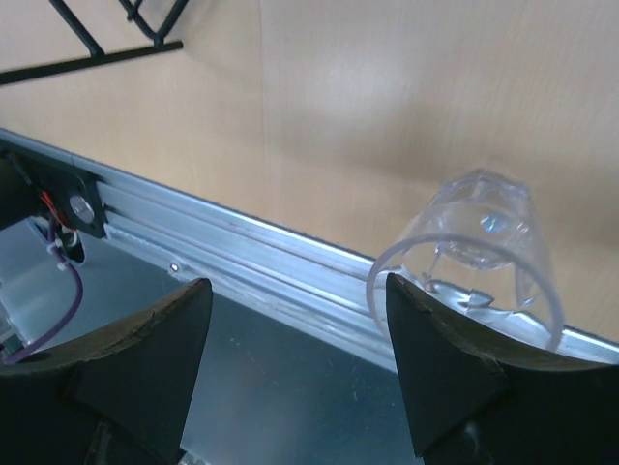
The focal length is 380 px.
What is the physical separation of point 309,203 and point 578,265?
0.139 m

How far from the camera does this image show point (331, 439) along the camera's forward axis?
1.191 ft

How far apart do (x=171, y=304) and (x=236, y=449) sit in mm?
472

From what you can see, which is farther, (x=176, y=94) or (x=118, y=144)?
(x=118, y=144)

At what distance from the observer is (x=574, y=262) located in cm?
17.3

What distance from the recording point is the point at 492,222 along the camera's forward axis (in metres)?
0.176

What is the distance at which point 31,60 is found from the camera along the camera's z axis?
281 millimetres

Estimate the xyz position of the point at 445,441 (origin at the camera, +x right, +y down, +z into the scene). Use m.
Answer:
(0.030, 0.046, 0.084)

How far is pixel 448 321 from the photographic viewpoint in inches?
3.77

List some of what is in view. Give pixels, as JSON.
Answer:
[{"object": "tiny clear cup", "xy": [479, 243]}]

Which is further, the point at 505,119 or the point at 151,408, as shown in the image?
the point at 505,119

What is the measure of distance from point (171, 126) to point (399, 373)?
0.208 metres

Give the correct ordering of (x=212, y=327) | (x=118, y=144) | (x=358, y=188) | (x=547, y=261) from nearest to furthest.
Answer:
(x=547, y=261) < (x=358, y=188) < (x=118, y=144) < (x=212, y=327)

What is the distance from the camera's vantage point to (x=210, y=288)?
147mm

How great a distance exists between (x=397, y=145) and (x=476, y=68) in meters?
0.047

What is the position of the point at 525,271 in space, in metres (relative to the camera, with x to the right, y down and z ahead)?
(0.102, 0.018, 0.181)

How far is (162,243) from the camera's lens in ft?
1.069

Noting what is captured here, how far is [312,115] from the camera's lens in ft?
0.644
